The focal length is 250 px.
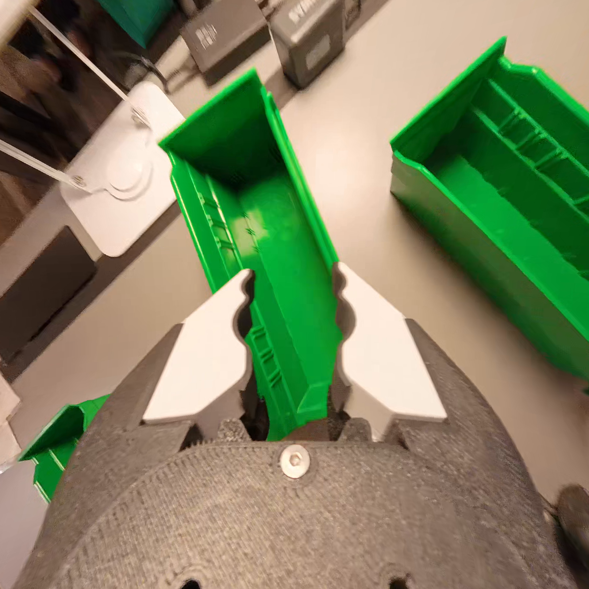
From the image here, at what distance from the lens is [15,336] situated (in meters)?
0.42

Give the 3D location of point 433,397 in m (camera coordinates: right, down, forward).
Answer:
(0.037, 0.028, 0.067)

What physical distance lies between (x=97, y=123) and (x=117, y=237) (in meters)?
1.65

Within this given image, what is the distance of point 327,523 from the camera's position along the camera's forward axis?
0.04 metres

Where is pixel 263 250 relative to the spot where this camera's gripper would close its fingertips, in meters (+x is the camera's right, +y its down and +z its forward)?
(-0.036, -0.035, 0.132)

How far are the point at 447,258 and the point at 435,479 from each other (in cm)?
29.2

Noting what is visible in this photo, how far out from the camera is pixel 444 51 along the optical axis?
0.28 metres

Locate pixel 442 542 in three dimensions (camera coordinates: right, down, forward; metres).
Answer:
(0.024, 0.040, 0.040)

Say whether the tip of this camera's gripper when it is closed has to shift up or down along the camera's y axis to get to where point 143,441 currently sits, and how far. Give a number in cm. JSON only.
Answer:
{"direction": "down", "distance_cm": 5.0}

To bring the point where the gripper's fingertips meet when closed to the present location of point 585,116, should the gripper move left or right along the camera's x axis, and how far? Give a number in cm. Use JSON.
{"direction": "right", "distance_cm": 20.5}

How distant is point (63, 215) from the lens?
39.8cm

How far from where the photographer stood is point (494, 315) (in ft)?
0.91

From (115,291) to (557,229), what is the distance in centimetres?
55.4

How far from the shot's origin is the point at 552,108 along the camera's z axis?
0.18 metres

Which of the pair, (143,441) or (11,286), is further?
(11,286)

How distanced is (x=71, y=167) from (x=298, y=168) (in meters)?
0.42

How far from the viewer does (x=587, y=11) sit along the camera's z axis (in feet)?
0.84

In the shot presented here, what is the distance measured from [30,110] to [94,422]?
7.214 ft

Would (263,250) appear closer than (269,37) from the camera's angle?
Yes

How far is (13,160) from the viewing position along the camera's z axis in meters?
1.36

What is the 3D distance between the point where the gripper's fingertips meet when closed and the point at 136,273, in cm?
32.2

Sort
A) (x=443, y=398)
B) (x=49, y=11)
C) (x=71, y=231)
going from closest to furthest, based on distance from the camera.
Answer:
1. (x=443, y=398)
2. (x=71, y=231)
3. (x=49, y=11)

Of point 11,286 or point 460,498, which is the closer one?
point 460,498

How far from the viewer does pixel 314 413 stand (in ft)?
0.79

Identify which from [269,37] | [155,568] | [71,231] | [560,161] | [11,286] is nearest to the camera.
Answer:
[155,568]

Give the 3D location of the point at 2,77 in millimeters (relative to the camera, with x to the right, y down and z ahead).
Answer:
(-1881, -1402, 1594)

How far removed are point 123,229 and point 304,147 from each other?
29.0 cm
